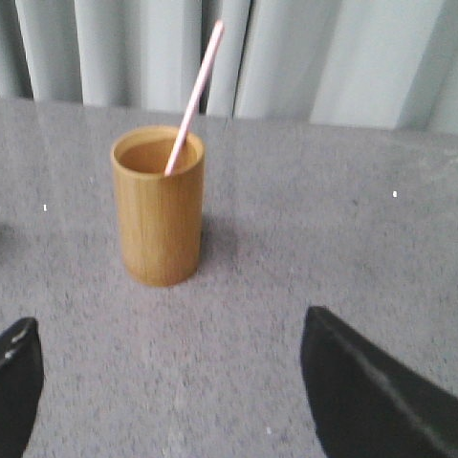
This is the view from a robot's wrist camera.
If I add a logo on one half, which half keeps it off the tan bamboo cup, right or left? right
Is the strip of image to the left of the tan bamboo cup narrower than the strip to its right? yes
